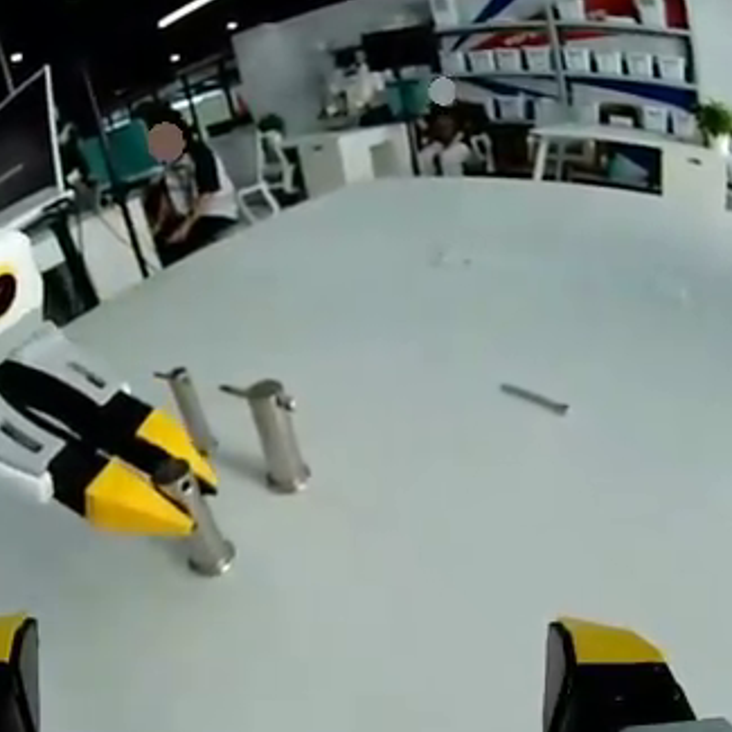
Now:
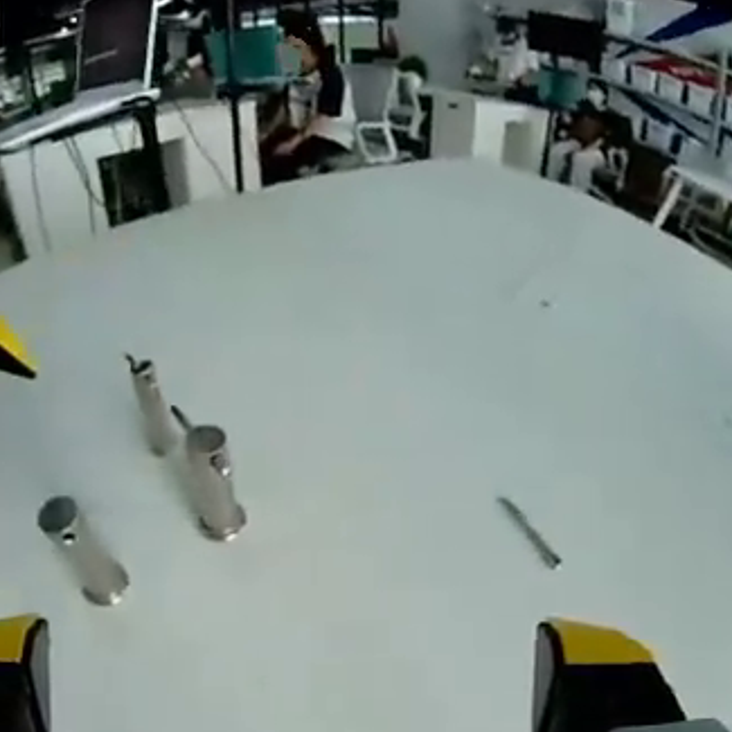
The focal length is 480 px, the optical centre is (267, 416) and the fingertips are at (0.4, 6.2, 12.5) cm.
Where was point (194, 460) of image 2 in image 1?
[258, 411]
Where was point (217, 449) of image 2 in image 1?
[277, 393]
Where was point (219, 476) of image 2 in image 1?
[283, 418]
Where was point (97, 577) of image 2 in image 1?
[207, 548]
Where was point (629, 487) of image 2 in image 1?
[596, 349]
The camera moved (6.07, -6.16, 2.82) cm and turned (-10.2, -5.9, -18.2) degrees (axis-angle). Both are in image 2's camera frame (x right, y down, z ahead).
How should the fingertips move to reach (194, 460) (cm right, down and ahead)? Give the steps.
In image 1: (258, 411)
Lens distortion: small
Without the rotation = (258, 411) rotated by (10.2, 5.9, 18.2) degrees = (323, 331)
Parallax in x = 323 − 194 = 129 px
Pixels from centre = 323 − 267 = 56 px
Depth = (focal length × move right − pixels from centre × move ahead) / parallax = (480 × 6.07 − 56 × 2.82) / 129 = (2913.6 − 157.92) / 129 = 2755.68 / 129 = 21.4 cm
Right of the camera = (x − centre x) × depth / focal length = (194 − 267) × 21.4 / 480 = -3.3 cm
Down from the camera = (y − centre y) × depth / focal length = (460 − 416) × 21.4 / 480 = 2.0 cm
Offset = (right, down, depth) − fingertips = (-3.3, 2.0, 21.4) − (0.4, 6.2, 12.5) = (-3.7, -4.2, 8.9) cm
If I closed now, would that point be between the fingertips? no
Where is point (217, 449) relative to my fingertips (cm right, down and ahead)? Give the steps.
In image 1: (277, 393)
Lens distortion: small
Without the rotation = (277, 393) rotated by (10.2, 5.9, 18.2) degrees = (348, 319)
Parallax in x = 348 − 217 = 131 px
Pixels from centre = 348 − 267 = 81 px
Depth = (focal length × move right − pixels from centre × move ahead) / parallax = (480 × 6.07 − 81 × 2.82) / 131 = (2913.6 − 228.42) / 131 = 2685.18 / 131 = 20.5 cm
Right of the camera = (x − centre x) × depth / focal length = (217 − 267) × 20.5 / 480 = -2.1 cm
Down from the camera = (y − centre y) × depth / focal length = (449 − 416) × 20.5 / 480 = 1.4 cm
Offset = (right, down, depth) − fingertips = (-2.1, 1.4, 20.5) − (0.4, 6.2, 12.5) = (-2.5, -4.8, 8.0) cm
If I closed now, would that point be between the fingertips? no
